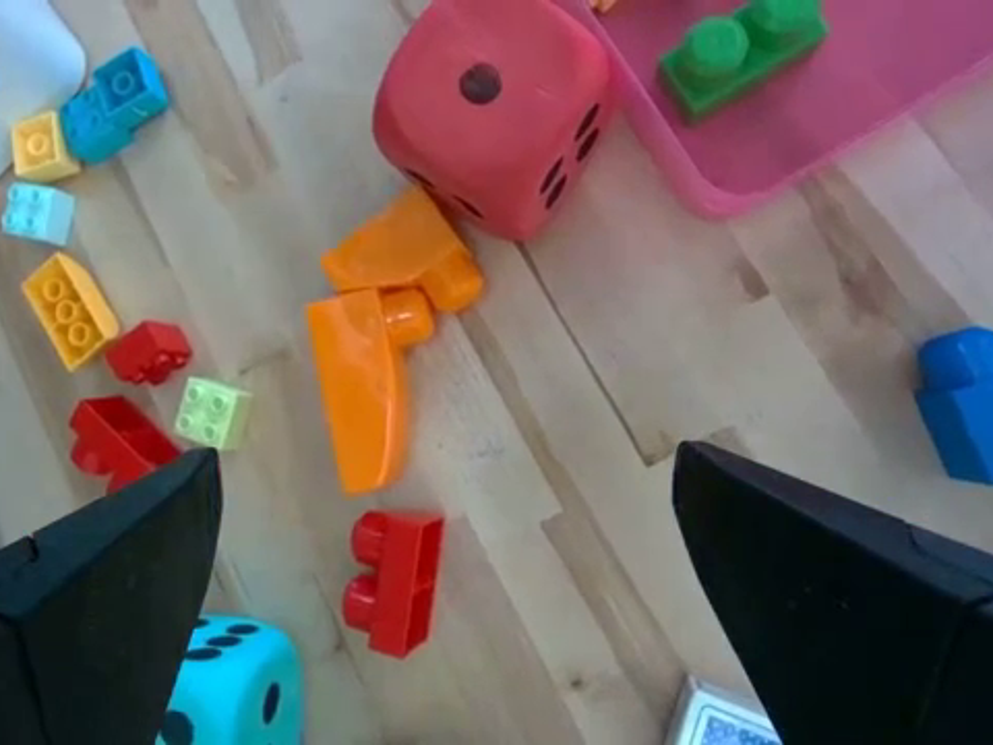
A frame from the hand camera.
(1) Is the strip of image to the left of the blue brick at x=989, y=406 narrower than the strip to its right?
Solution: no
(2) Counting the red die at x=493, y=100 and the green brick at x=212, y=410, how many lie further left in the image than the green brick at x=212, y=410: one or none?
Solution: none
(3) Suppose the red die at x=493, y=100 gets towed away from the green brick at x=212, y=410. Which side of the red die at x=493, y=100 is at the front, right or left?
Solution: right
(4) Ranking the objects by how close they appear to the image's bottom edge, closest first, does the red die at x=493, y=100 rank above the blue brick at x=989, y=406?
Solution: no
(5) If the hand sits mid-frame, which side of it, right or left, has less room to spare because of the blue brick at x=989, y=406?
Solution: right
